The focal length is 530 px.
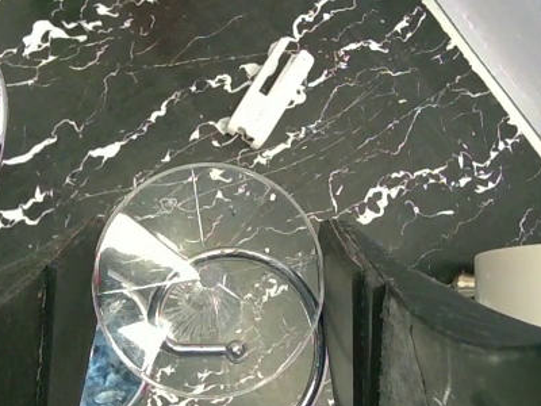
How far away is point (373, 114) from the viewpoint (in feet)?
1.714

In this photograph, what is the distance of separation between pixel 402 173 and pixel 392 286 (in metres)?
0.440

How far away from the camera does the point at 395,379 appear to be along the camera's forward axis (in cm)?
7.0

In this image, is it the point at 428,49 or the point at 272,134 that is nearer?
the point at 272,134

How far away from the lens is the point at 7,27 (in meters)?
0.463

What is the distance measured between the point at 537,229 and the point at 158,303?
0.499m

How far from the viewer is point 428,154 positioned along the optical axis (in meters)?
0.528

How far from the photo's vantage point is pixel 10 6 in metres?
0.466

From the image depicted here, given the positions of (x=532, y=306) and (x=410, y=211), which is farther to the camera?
(x=410, y=211)

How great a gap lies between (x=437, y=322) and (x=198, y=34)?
0.467 metres

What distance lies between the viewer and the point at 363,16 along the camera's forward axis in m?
0.535

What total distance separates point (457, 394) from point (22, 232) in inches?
17.84

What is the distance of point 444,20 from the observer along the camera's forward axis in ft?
1.812

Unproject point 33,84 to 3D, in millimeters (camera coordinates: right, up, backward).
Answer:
(-214, 106, -462)

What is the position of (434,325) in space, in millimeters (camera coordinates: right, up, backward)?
(22, -16, -72)

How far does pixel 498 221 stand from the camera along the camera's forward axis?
0.533m

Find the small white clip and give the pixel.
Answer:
[275,94]

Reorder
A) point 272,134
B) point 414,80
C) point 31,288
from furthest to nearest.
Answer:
point 414,80 → point 272,134 → point 31,288

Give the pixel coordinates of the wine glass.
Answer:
(215, 230)
